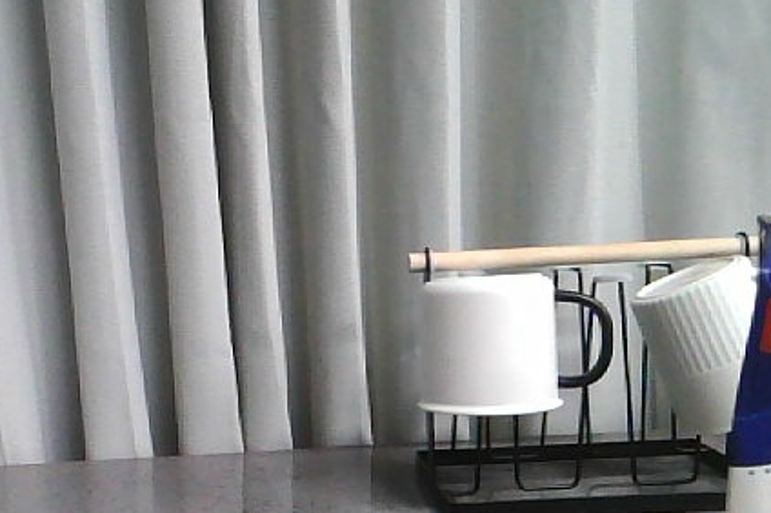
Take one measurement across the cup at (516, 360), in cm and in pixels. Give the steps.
Physical size: about 8.8 cm
Edge pixels: (516, 275), (516, 413)
Size in pixels = 413 - 275 = 138 px
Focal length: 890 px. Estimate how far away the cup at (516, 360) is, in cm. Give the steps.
Depth = focal length * physical size / size in pixels = 890 * 8.8 / 138 = 56.8 cm
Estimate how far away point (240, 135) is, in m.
0.750
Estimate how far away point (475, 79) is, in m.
0.779
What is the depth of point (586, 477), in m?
0.672
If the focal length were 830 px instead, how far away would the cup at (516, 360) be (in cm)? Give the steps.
Depth = focal length * physical size / size in pixels = 830 * 8.8 / 138 = 52.9 cm
